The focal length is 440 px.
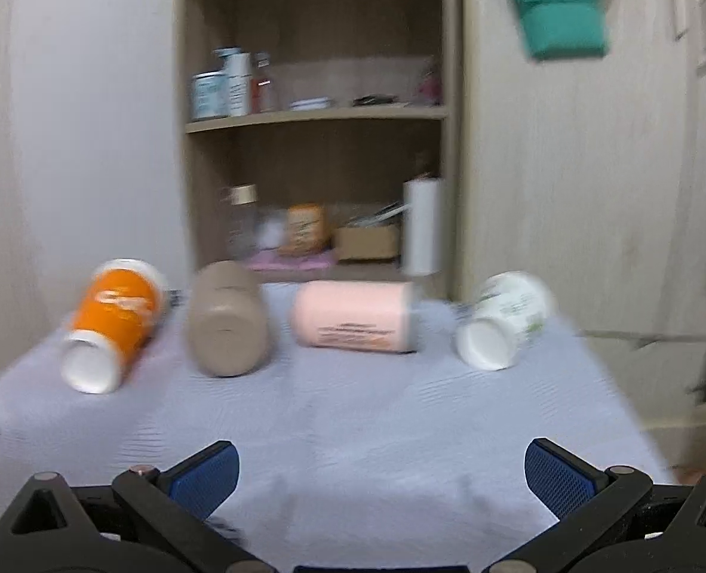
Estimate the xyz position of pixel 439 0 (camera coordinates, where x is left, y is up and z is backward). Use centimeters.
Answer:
(-17.6, 63.6, -81.9)

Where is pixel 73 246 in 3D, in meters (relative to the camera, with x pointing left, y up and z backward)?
(0.912, 0.159, -1.245)

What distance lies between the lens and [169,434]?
0.29 meters

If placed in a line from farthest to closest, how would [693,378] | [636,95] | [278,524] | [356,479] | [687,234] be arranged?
[693,378] > [687,234] > [636,95] > [356,479] > [278,524]

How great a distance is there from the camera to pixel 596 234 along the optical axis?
0.65m

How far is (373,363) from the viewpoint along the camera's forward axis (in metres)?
0.38

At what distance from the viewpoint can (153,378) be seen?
1.192ft

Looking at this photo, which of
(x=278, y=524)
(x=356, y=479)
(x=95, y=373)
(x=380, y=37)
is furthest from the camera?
(x=380, y=37)

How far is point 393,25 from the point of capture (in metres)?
0.87

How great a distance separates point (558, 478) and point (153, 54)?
1317 millimetres

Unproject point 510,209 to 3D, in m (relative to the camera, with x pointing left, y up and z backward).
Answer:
(-0.243, 0.124, -0.659)

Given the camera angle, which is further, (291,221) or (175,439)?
(291,221)

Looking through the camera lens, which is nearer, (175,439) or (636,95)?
(175,439)

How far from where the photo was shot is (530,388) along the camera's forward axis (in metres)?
0.34

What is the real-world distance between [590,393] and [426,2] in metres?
0.89

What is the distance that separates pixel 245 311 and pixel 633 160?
2.061 feet

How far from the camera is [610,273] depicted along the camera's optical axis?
2.179 ft

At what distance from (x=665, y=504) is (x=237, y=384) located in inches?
12.97

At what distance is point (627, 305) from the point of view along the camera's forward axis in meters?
0.68

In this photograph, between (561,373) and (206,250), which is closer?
(561,373)

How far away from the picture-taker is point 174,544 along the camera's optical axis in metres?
0.06

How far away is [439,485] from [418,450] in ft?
0.11

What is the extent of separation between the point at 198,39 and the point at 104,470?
2.596 ft
